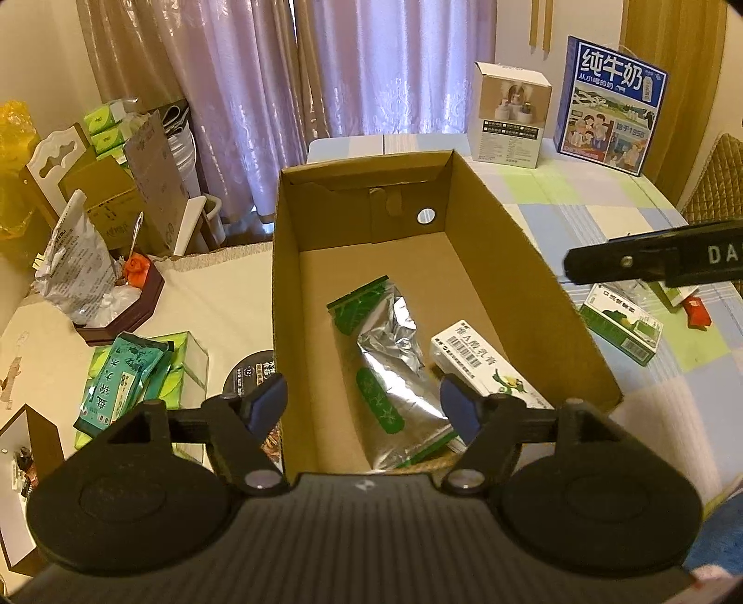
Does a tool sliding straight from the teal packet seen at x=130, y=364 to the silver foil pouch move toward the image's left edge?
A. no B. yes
A.
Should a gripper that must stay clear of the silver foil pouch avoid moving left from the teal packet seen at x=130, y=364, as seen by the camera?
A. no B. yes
A.
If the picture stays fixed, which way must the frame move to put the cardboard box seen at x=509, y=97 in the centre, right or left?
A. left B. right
B.
